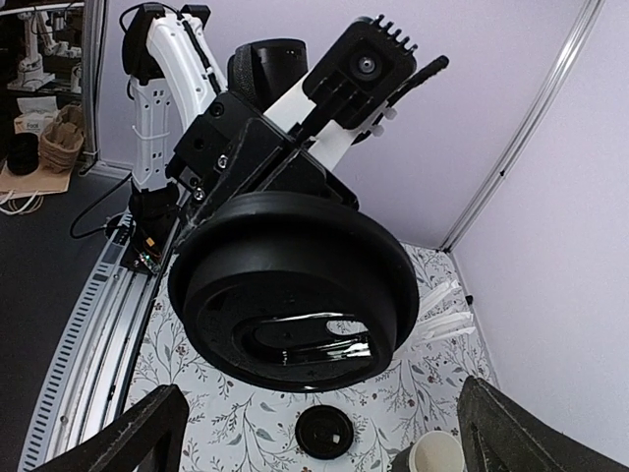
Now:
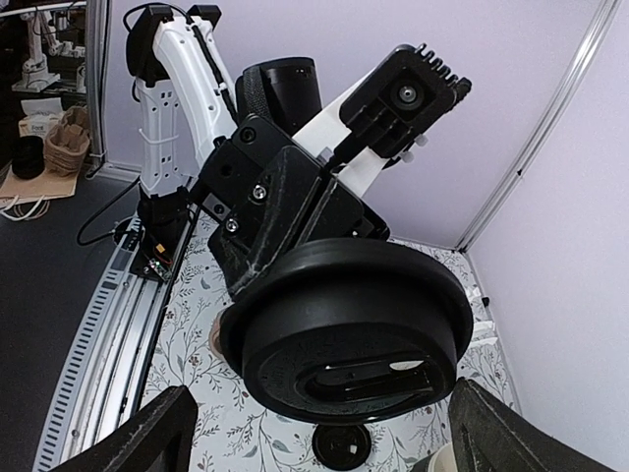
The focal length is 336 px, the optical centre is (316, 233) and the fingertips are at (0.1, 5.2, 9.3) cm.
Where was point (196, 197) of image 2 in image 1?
[173, 170]
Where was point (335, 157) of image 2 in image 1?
[304, 132]
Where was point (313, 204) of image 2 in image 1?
[267, 170]
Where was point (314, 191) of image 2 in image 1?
[272, 159]
